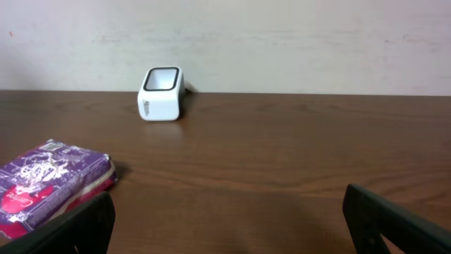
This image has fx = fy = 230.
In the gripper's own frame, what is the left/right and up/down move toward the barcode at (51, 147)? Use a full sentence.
It's 0.256 meters left and 0.096 meters down in the gripper's frame.
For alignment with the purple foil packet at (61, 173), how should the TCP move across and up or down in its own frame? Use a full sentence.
It's 0.201 meters left and 0.098 meters down in the gripper's frame.
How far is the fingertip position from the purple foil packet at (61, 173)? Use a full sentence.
The purple foil packet at (61, 173) is located 0.274 meters from the end effector's fingertips.
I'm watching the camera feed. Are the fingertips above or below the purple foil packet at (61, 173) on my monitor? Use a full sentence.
In the frame, the fingertips are below the purple foil packet at (61, 173).
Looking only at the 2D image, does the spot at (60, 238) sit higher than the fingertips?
No.
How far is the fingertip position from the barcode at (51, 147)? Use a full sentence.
The barcode at (51, 147) is located 0.350 meters from the end effector's fingertips.
